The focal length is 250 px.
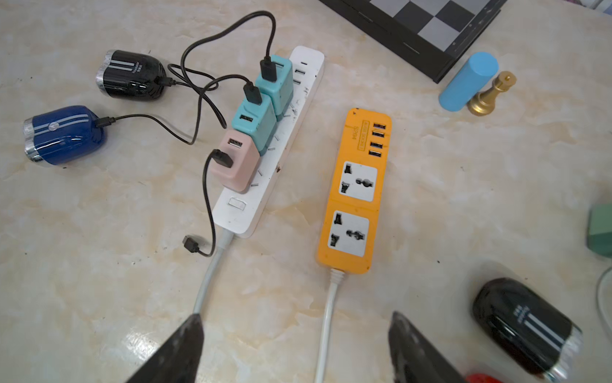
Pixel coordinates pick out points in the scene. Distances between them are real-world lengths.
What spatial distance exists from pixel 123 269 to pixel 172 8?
34.4cm

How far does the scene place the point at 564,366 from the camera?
0.200m

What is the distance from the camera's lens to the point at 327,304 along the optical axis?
234 millimetres

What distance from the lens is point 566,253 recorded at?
0.856 feet

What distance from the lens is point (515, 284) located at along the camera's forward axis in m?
0.225

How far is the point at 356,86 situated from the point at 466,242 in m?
0.210

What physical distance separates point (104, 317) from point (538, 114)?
0.527 metres

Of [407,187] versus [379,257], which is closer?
[379,257]

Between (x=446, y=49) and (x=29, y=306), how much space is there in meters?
0.509

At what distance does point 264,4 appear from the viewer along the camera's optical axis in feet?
1.181

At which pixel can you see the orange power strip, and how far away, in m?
(355, 187), 0.243 m

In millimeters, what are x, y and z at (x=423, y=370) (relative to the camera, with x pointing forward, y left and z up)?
(76, -36, -51)

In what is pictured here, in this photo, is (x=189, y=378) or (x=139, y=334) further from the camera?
(x=139, y=334)

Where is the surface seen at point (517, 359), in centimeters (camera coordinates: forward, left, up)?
(21.1, -17.6, -13.0)

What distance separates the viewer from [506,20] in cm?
36.0

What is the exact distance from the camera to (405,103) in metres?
0.312

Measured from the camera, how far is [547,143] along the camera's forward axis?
300mm

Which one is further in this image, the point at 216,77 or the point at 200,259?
the point at 216,77
